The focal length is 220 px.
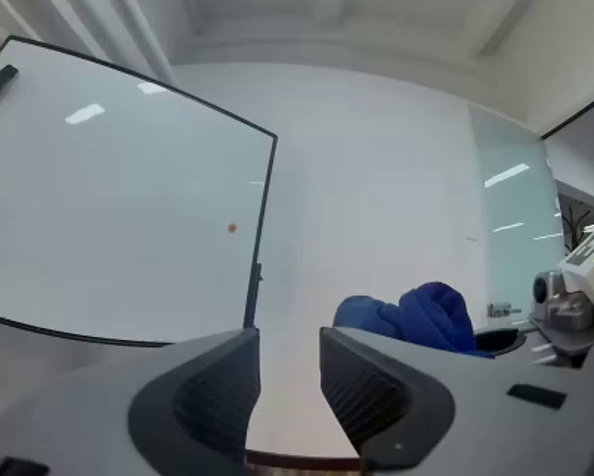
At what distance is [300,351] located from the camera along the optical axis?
98.5 cm

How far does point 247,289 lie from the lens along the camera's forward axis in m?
0.83

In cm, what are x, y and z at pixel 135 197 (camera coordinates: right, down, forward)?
(-50.4, -11.8, 59.7)

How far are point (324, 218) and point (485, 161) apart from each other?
1148 mm

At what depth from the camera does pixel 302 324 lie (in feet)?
3.28

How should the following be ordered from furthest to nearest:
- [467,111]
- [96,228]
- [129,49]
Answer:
[467,111]
[129,49]
[96,228]

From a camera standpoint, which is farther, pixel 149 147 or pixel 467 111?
pixel 467 111

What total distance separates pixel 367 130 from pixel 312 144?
32.8cm

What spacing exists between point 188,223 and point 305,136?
0.77m

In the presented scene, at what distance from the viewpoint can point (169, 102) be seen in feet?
2.09

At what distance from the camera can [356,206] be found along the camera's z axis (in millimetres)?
1063

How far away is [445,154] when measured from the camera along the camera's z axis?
1110 millimetres

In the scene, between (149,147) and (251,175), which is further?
(251,175)

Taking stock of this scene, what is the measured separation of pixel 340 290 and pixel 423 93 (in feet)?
4.46

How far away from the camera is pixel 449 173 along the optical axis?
1.09m

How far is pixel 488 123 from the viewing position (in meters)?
1.16

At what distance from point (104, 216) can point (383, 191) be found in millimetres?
1163

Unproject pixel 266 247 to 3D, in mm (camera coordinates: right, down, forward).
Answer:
(-142, 46, 1040)

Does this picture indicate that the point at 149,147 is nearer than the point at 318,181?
Yes

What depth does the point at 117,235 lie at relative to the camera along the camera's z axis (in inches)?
22.40

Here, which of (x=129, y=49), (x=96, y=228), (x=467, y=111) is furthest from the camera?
(x=467, y=111)

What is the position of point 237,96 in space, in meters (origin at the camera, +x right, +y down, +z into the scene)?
(-0.372, -0.860, 1.180)

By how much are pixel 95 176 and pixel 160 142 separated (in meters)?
0.23
